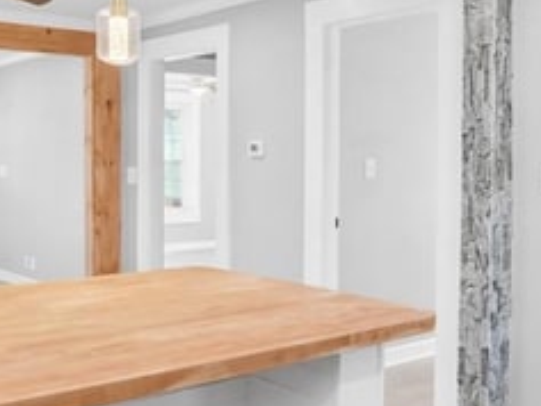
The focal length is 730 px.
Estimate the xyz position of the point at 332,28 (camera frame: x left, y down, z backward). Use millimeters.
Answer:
(-351, -1025, -4255)

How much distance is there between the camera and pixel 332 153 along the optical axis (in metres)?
4.30

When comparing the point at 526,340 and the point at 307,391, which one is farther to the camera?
the point at 526,340

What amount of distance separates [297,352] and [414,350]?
3.69 meters

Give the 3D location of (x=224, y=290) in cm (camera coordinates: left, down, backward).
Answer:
(13, 24, -205)

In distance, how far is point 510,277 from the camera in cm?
341

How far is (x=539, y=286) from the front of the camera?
3345 millimetres

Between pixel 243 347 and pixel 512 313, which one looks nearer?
pixel 243 347

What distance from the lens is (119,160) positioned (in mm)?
5900

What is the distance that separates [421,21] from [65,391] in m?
4.17

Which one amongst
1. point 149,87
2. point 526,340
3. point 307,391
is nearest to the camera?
point 307,391

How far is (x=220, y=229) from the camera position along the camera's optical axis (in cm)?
501

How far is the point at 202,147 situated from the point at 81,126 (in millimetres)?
2781

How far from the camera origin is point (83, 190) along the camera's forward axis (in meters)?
6.41

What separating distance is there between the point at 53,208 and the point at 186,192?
8.13 feet

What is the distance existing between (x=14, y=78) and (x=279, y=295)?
20.9ft

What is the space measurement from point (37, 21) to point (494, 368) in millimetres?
4264

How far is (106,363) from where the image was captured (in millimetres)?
1335

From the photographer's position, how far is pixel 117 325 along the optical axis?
1.63 metres

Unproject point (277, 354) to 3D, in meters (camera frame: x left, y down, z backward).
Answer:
(-0.01, 0.30, -1.49)

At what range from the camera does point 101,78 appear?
5783 mm

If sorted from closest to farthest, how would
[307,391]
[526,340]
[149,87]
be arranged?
[307,391], [526,340], [149,87]
